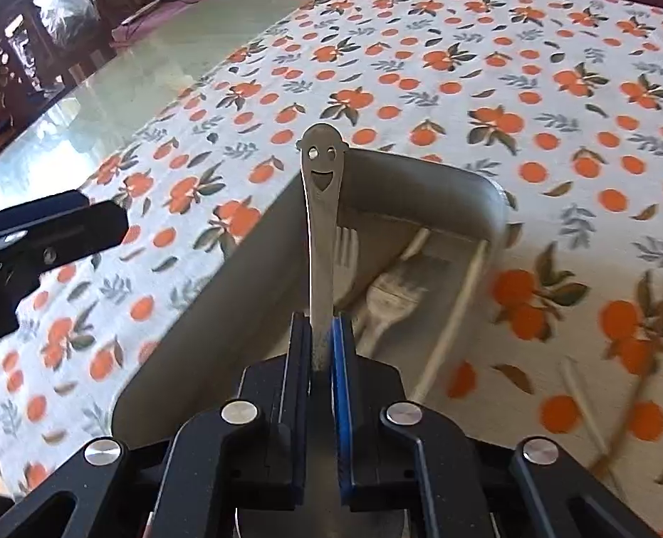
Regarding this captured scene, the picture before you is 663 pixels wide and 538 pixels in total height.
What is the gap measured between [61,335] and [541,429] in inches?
12.88

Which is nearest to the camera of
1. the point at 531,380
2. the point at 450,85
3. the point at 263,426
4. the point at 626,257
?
the point at 263,426

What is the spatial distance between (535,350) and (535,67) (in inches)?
11.56

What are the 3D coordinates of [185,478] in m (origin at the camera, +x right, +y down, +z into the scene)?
(-0.024, 0.035, 0.064)

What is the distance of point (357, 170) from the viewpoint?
0.262m

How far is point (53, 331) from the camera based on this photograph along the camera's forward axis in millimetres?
296

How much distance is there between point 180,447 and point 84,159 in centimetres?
50.7

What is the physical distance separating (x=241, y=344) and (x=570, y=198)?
22.9 centimetres

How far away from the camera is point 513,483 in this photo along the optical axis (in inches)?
2.70

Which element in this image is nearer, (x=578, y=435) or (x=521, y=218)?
(x=578, y=435)

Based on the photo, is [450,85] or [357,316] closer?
[357,316]

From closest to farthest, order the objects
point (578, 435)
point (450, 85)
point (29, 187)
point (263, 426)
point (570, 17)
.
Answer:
point (263, 426)
point (578, 435)
point (450, 85)
point (570, 17)
point (29, 187)

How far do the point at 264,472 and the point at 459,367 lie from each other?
0.162 m

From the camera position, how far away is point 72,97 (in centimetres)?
64.6

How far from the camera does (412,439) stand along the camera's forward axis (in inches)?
3.01

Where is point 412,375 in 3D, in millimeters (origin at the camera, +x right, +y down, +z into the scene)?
(41, 54, 216)

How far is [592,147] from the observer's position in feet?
0.919

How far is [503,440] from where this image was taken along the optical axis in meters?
0.186

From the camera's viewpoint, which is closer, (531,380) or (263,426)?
(263,426)

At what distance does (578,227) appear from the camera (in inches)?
9.60

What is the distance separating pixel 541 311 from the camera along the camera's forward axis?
0.721 ft

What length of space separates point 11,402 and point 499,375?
0.338m

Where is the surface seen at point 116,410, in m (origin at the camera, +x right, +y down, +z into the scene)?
(-0.099, 0.069, 0.181)
